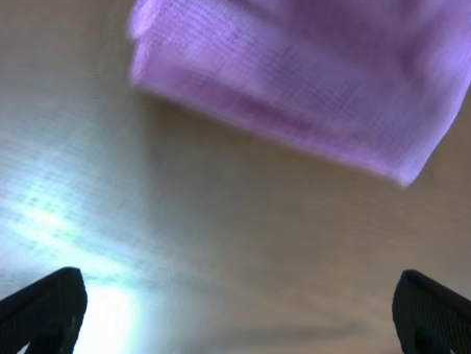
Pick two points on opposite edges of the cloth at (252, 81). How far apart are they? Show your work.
Real size ≈ 15.1 cm
Edges: (132, 81), (470, 81)
Size in pixels = 470 − 132 = 338 px
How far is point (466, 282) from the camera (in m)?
0.203
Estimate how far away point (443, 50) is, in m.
0.152
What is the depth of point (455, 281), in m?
0.201
